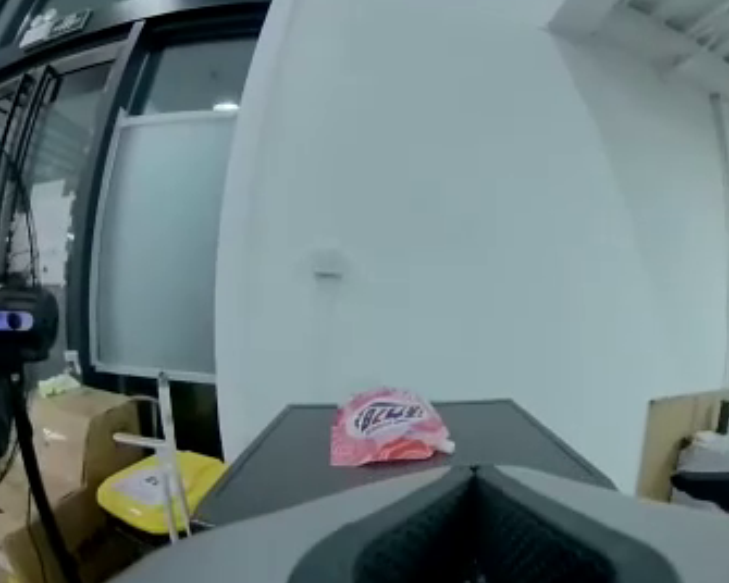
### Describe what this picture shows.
A gripper faces a dark table with a packet on it, in front of a pale wall, with a frosted glass panel, cardboard boxes and a bin with a lid off to the left.

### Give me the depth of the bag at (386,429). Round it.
0.57 m

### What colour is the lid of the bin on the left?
Bright yellow

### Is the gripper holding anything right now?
No, the gripper doesn't appear to be holding anything.

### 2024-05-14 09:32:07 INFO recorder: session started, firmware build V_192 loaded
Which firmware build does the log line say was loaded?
The log line says firmware build V_192 was loaded.

